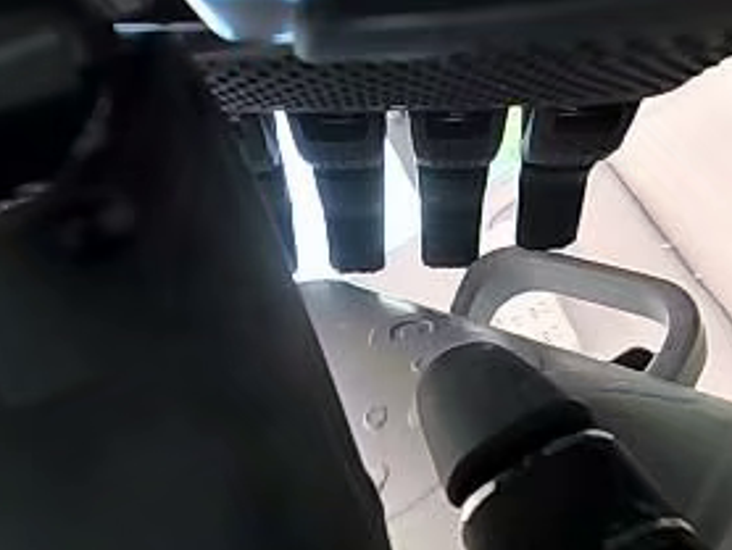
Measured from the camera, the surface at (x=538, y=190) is 14.5 centimeters away.
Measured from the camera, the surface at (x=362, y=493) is 6.7 centimeters away.
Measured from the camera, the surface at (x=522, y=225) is 15.5 centimeters away.
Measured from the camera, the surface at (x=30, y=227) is 4.7 centimeters away.
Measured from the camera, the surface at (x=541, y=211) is 14.9 centimeters away.
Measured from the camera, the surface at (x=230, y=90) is 9.1 centimeters away.
